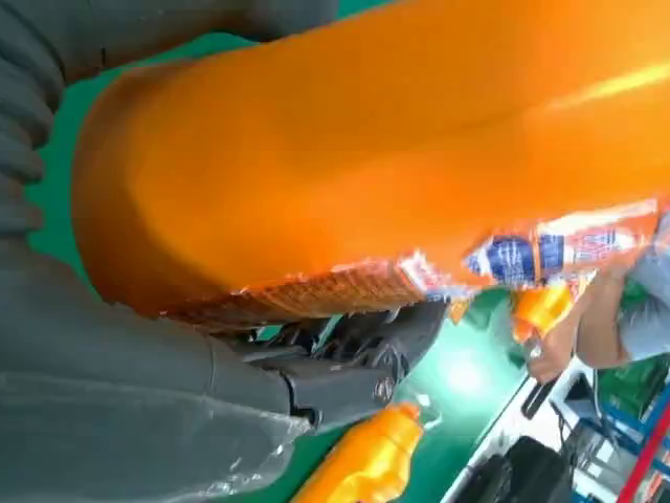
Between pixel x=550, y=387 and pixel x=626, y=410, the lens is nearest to pixel x=550, y=387.
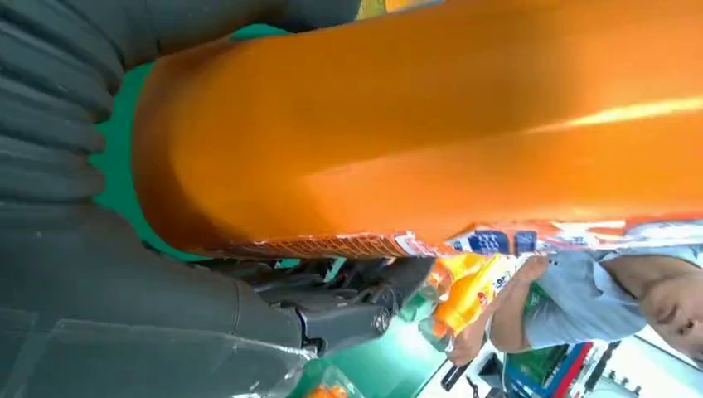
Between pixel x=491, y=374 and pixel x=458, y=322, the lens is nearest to pixel x=458, y=322.
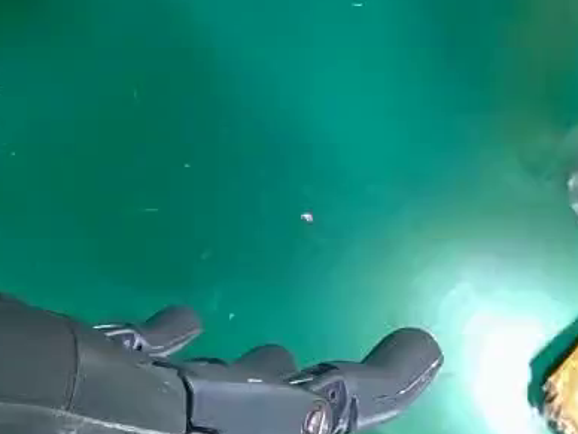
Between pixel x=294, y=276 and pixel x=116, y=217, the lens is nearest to pixel x=116, y=217.
